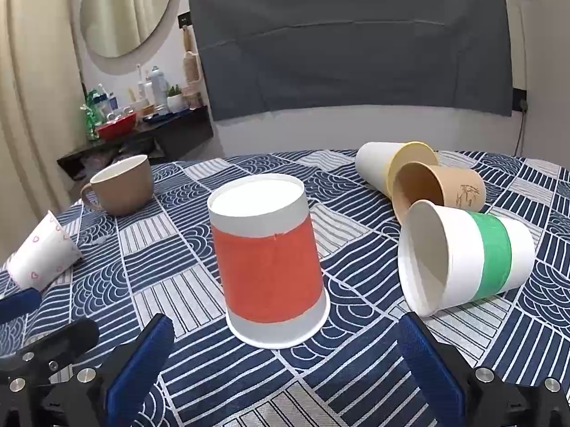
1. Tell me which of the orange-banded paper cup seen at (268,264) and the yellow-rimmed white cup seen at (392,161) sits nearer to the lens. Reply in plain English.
In the depth comparison of the orange-banded paper cup seen at (268,264) and the yellow-rimmed white cup seen at (392,161), the closer one is the orange-banded paper cup.
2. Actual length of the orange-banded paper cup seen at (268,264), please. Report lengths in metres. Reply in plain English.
The longest visible dimension of the orange-banded paper cup seen at (268,264) is 0.109 metres.
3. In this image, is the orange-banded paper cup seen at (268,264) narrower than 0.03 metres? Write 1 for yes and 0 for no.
0
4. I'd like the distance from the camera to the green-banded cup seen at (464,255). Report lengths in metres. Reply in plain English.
The estimated depth of the green-banded cup seen at (464,255) from the camera is 0.132 metres.
